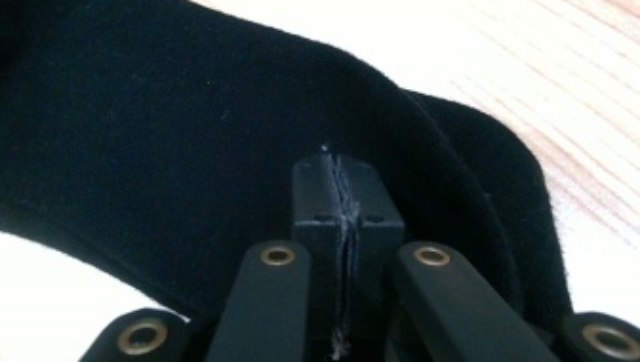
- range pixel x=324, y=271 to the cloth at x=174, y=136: 5.9 cm
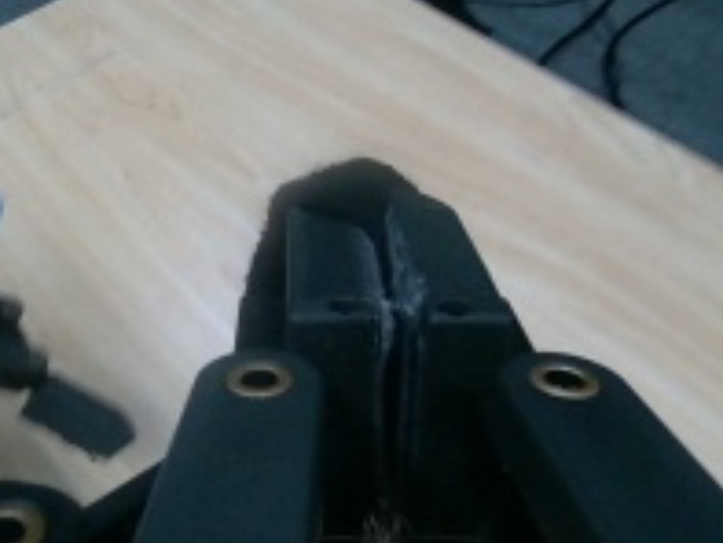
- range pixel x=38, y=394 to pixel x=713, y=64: 146.0 cm
